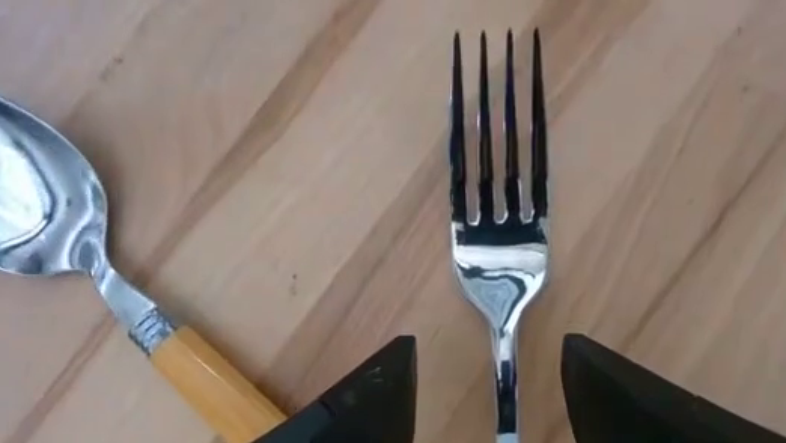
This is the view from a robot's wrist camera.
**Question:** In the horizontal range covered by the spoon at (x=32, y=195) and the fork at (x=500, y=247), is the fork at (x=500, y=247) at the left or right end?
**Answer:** Right

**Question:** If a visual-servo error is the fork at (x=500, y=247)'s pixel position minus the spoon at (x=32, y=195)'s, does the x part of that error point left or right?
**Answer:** Right

